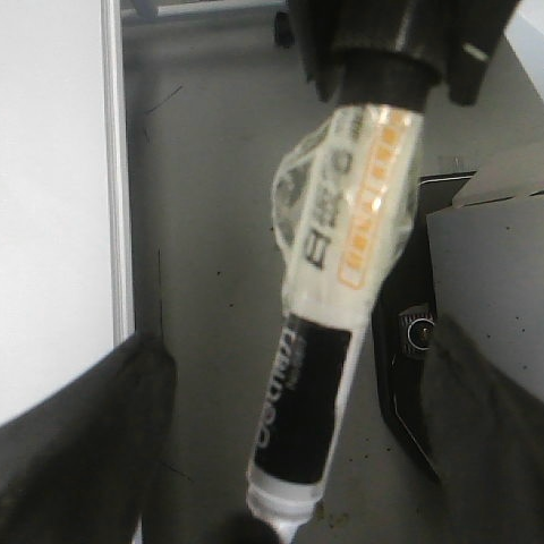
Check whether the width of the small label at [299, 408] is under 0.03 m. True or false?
true

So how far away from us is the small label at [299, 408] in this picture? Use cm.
The small label at [299, 408] sits about 9.8 cm away.

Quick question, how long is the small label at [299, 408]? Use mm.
It's about 29 mm long.

